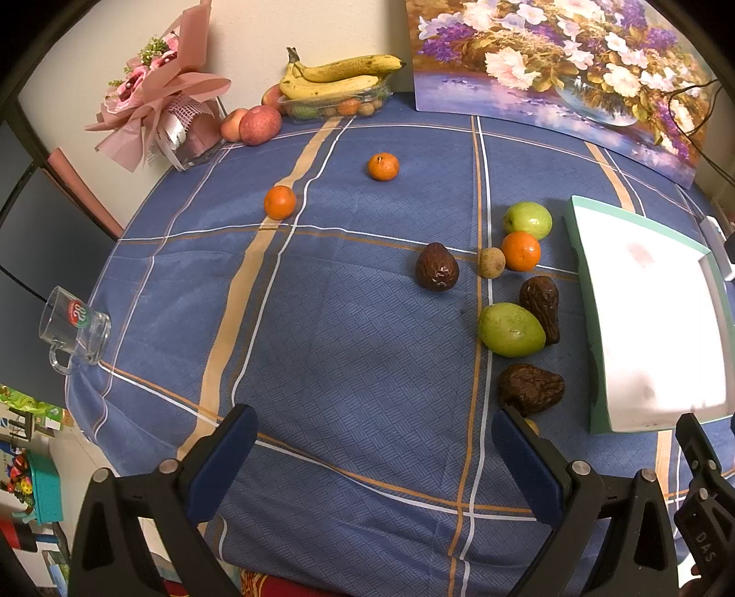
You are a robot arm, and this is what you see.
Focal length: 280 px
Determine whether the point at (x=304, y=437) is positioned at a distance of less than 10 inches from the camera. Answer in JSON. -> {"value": true}
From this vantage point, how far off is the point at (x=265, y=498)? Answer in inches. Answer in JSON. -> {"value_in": 7.0}
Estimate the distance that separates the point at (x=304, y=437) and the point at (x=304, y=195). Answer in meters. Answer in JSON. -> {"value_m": 0.257}
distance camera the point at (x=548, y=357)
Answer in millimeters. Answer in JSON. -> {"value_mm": 191}
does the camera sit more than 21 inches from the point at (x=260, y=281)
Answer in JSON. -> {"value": false}
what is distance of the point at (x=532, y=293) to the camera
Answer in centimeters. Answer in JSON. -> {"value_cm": 18.8}
